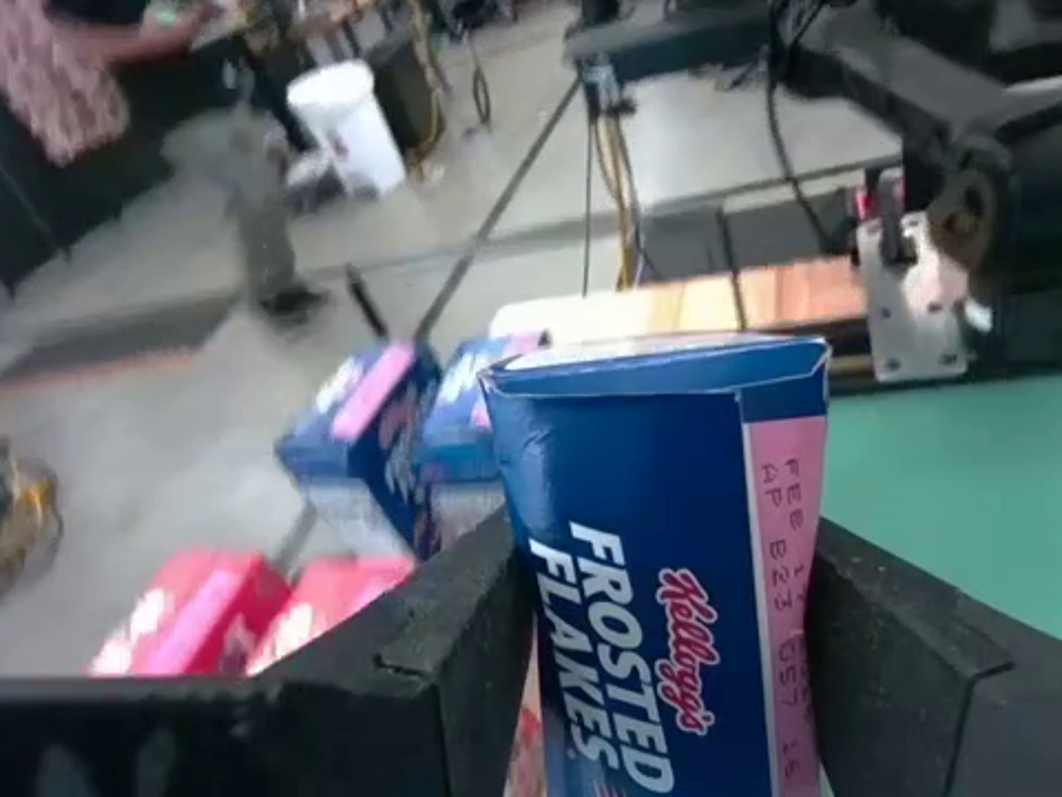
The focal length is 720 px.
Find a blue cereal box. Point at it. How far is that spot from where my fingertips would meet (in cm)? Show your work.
Where the fingertips would meet: pixel (655, 530), depth ≈ 11.0 cm
Blue cereal box: pixel (658, 432), depth ≈ 7.6 cm
Ahead = object depth − fingertip depth = 7.6 − 11.0 = -3.4 cm
Right of the fingertips ≈ -0.3 cm
Down from the fingertips ≈ -1.6 cm
Distance = √(ahead² + right² + down²) = √((-3.4)² + (-0.3)² + (-1.6)²) = 3.8 cm
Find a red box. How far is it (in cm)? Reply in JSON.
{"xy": [191, 629], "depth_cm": 22.5}
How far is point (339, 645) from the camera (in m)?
0.063
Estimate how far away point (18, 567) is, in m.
2.170
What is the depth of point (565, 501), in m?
0.081
